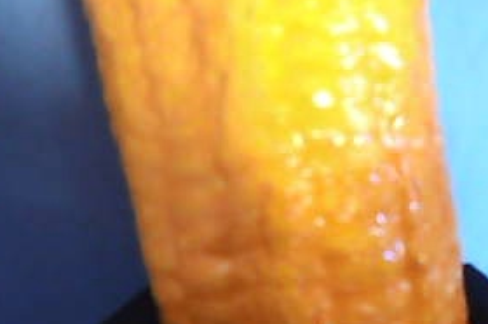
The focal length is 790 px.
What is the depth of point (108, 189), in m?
0.143
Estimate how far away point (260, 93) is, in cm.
9.7
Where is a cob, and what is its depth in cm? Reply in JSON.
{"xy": [277, 115], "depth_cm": 9.7}
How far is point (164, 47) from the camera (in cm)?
10.0
